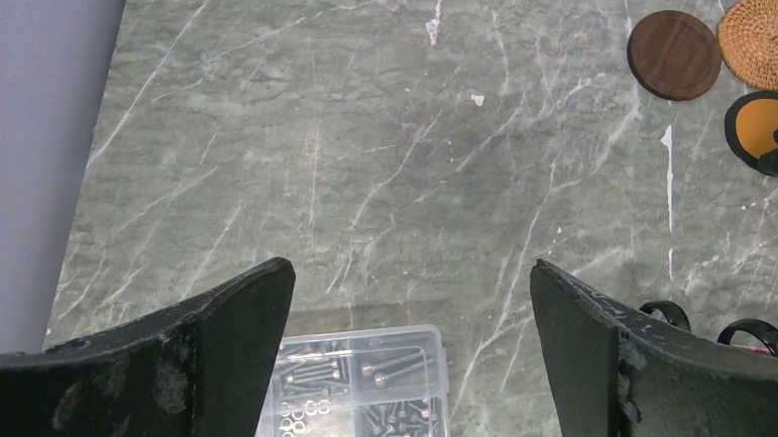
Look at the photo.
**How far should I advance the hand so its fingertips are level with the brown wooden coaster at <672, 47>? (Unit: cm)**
30.0

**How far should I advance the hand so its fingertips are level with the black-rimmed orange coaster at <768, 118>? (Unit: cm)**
24.7

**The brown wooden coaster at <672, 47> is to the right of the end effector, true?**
yes

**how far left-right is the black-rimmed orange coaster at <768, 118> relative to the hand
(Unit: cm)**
right by 32.4

